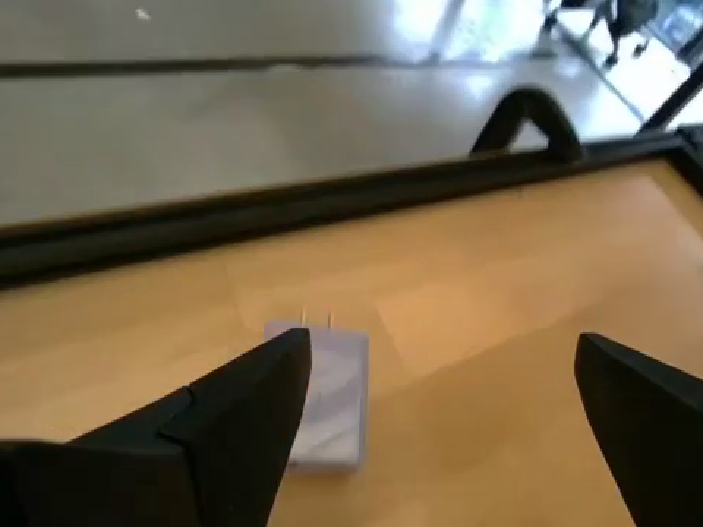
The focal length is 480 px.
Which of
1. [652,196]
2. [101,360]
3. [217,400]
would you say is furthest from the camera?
[652,196]

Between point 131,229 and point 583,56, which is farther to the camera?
point 583,56

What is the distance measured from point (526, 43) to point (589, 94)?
42.0 cm

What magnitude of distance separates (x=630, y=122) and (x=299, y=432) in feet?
8.263

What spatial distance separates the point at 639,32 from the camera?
8.381ft

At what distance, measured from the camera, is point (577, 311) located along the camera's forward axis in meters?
0.284

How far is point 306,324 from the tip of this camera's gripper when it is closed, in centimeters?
13.6

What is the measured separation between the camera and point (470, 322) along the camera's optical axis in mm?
261

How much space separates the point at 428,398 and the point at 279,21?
1.941 meters

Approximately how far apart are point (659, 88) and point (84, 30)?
2.700 meters

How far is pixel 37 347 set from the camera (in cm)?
20.3

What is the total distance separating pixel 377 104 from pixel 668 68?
2088 mm

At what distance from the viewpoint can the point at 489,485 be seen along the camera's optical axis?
0.212 m

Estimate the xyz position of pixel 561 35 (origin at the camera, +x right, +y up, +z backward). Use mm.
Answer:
(1150, 1246, -2491)

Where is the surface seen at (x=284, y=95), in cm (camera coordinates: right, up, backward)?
(-21.9, 56.2, -162.3)

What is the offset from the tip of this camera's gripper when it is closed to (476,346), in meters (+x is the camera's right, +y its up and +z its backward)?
(0.048, -0.025, -0.145)

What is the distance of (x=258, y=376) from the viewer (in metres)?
0.081

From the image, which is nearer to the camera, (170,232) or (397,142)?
(170,232)

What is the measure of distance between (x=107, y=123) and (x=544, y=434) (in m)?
1.453

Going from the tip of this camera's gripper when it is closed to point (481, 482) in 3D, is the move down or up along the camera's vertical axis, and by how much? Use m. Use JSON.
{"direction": "down", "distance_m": 0.081}

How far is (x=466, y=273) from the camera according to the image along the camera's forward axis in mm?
280

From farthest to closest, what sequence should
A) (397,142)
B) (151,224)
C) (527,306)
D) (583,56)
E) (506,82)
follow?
(583,56) > (506,82) > (397,142) > (527,306) > (151,224)

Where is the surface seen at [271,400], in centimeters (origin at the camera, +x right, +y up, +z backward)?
(-1.4, -2.4, -8.5)

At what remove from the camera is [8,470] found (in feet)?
0.124

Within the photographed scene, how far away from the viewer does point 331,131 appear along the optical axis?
1585 millimetres

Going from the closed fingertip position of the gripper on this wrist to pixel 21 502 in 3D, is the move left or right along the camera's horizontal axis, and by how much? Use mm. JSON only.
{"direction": "left", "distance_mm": 46}

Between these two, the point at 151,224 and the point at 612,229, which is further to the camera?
the point at 612,229
